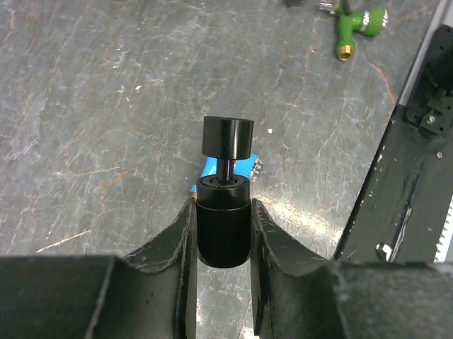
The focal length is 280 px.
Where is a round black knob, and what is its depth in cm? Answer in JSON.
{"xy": [227, 135], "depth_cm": 11.9}
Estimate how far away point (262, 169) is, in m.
0.38
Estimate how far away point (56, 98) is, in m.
0.39
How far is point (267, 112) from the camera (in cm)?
40.6
